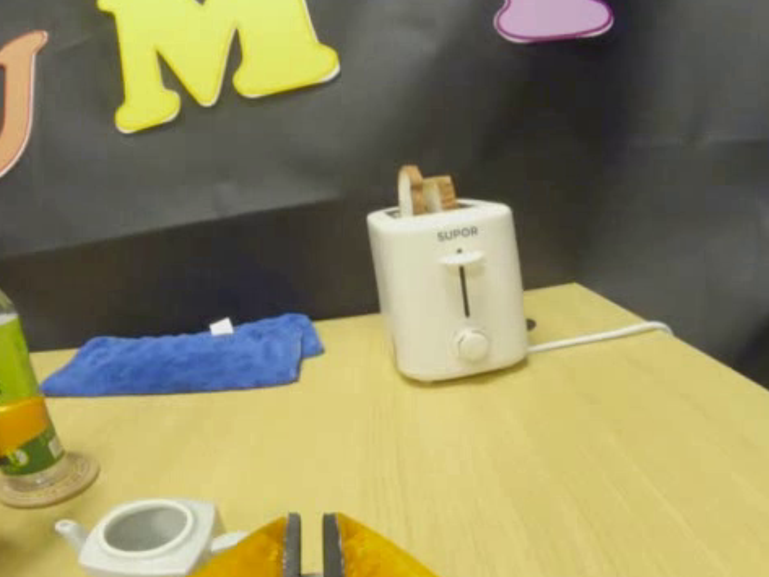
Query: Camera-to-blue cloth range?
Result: From the look of it, the blue cloth is 24.8 inches from the camera.
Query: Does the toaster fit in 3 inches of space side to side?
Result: no
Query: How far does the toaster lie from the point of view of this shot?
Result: From the lens, the toaster is about 17.7 inches away.
